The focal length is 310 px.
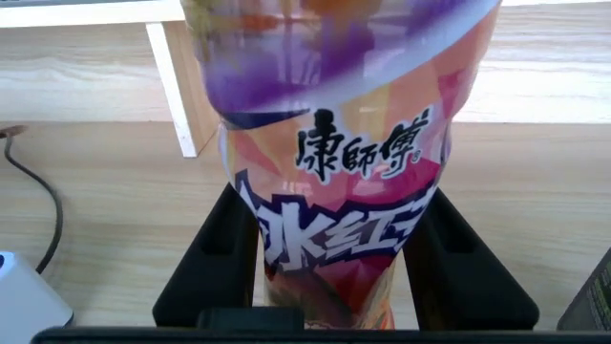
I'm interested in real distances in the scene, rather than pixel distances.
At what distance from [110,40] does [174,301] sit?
46.5cm

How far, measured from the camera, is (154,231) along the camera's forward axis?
0.284 m

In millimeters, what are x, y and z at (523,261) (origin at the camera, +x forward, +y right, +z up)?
(237, 167, -69)

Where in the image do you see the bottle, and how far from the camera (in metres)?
[334, 162], 0.065 metres

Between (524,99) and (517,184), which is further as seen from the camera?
(524,99)

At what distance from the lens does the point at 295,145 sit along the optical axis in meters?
0.064

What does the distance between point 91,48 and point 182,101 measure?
0.192 metres

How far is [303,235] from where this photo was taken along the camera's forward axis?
0.249 feet

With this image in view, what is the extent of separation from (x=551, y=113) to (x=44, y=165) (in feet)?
2.173

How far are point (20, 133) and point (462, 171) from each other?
630 mm

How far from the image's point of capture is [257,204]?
7.6cm

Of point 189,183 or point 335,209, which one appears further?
point 189,183

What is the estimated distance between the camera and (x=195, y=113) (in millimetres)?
386

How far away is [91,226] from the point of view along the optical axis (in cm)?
29.4

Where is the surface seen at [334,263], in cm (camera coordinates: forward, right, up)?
(8.1, 0.8, -2.4)

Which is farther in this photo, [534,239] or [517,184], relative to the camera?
[517,184]

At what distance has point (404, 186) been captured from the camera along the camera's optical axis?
70 millimetres

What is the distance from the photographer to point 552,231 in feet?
0.855
